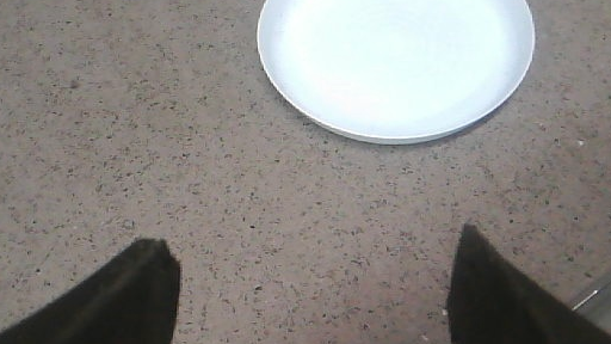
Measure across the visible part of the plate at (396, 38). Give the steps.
Actual size ≈ 18.1 cm
Edges: (258, 40), (534, 40)
Size in pixels = 534 - 258 = 276 px
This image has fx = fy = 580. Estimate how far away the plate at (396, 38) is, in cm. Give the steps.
Depth = focal length · actual size / size in pixels = 580 · 18.1 / 276 = 38.0 cm
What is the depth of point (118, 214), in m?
0.352
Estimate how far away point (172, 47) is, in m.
0.424
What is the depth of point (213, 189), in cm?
35.7
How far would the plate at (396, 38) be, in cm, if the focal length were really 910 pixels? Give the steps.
Depth = focal length · actual size / size in pixels = 910 · 18.1 / 276 = 59.7 cm
